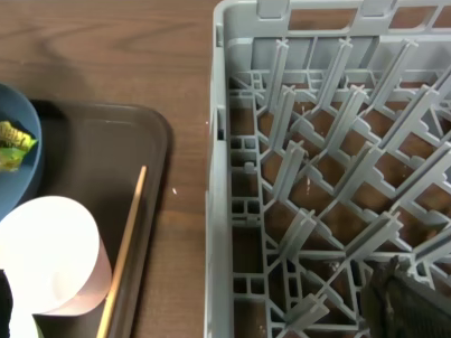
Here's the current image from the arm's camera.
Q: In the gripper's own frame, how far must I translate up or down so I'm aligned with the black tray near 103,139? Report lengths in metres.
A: Down 0.060 m.
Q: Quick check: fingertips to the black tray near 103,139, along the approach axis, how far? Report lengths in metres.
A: 0.286 m.
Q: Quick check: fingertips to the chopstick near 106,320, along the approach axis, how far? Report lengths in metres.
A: 0.136 m.
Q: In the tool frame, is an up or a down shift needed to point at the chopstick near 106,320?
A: Down.
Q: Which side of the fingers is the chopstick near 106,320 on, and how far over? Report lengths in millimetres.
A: Left 59 mm.
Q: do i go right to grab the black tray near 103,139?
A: No.
